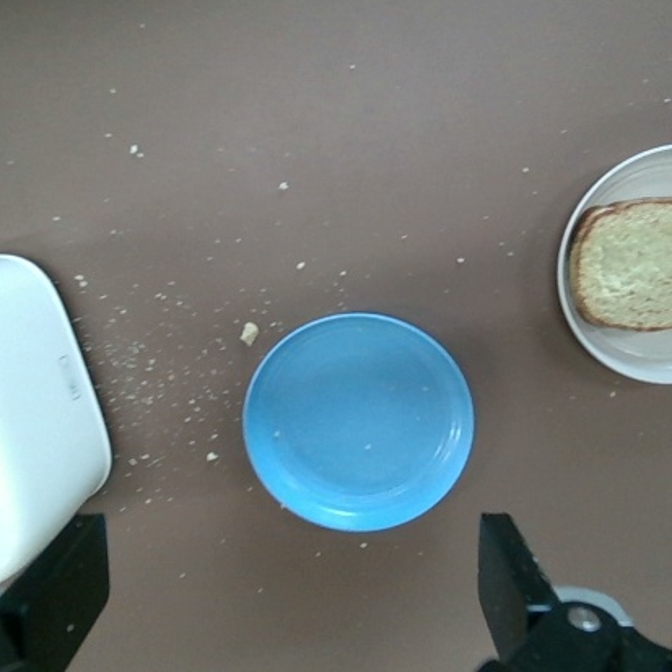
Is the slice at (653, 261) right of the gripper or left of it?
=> Right.
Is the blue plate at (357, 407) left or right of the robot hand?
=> Right.
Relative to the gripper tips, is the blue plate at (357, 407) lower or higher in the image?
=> Higher.
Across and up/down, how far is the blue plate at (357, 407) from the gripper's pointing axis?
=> 2.8 cm right; 7.7 cm down.
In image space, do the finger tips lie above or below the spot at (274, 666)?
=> Above.
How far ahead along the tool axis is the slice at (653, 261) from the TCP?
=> 35.5 cm.
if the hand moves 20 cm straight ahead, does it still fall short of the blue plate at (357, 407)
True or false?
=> True.
